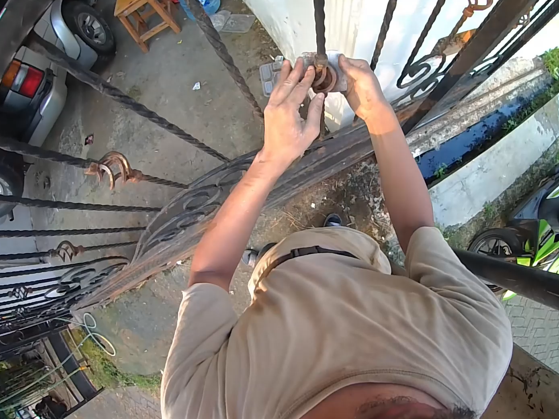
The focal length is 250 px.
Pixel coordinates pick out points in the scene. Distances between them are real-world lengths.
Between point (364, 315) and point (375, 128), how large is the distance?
292mm

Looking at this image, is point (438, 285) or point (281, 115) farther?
point (281, 115)

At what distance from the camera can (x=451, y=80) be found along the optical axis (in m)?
0.417

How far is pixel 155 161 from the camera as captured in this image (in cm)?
144.7

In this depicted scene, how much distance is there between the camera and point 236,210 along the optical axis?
14.34 inches

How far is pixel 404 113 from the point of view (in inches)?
30.57

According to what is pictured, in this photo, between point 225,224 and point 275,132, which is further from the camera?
point 225,224

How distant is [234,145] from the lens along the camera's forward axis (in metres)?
1.406

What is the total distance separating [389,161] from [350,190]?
103.8 centimetres

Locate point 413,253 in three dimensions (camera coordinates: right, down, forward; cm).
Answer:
(20.0, 6.8, 32.7)

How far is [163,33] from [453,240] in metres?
2.727

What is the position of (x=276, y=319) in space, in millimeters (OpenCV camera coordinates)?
(-6, 137, 287)

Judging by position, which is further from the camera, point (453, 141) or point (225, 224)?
point (453, 141)

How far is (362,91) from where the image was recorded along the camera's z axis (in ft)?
1.089

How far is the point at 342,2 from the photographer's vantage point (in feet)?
1.328

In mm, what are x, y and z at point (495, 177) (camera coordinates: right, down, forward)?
(1674, -233, 1365)

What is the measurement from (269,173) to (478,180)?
1.868 meters

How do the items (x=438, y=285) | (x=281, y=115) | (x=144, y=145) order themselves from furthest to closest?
(x=144, y=145), (x=281, y=115), (x=438, y=285)

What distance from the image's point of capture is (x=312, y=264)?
41.6 cm

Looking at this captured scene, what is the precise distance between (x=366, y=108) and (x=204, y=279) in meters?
0.374

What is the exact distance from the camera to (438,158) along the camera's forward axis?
1862 mm

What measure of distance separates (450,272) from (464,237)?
1633mm

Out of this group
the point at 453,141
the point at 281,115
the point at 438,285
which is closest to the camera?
the point at 438,285
